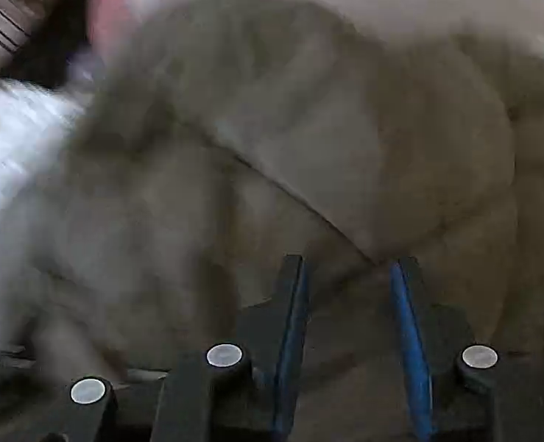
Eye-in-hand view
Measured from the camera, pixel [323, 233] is 138 mm away.
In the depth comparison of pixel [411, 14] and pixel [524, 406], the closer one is pixel [524, 406].
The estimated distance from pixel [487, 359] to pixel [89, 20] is 617 mm.
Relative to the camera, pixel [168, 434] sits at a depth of 63 mm.
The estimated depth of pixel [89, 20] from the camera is 535 mm.
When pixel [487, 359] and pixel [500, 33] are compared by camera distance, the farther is pixel [500, 33].
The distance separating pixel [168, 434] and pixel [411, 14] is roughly 389 mm.
